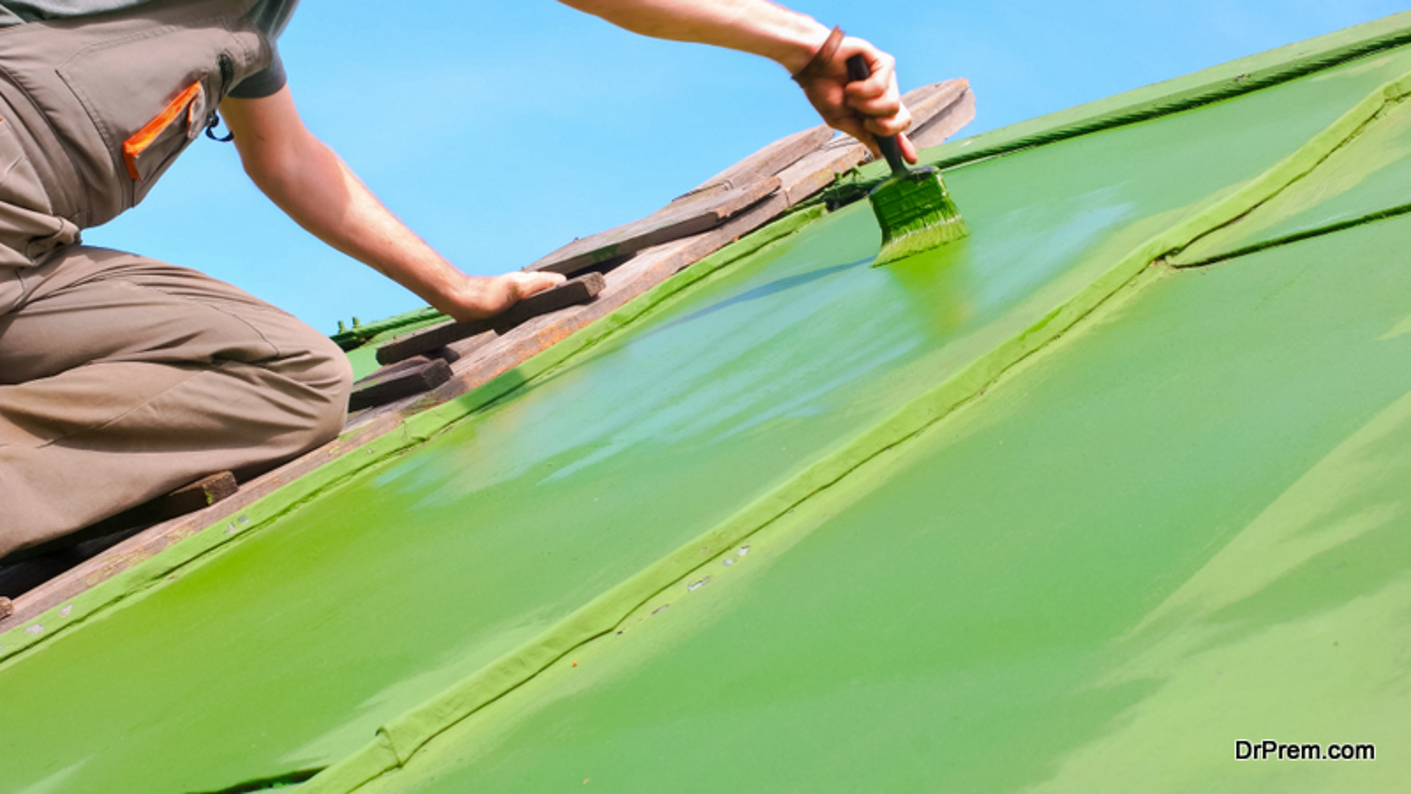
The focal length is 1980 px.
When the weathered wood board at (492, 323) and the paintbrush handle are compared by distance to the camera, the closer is the paintbrush handle.
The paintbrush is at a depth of 2.3 meters.
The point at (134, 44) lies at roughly 2.2 meters from the camera.
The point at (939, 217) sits 2.3 meters from the camera.
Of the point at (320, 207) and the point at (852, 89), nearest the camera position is the point at (852, 89).
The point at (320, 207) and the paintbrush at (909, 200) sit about 0.8 meters from each other.
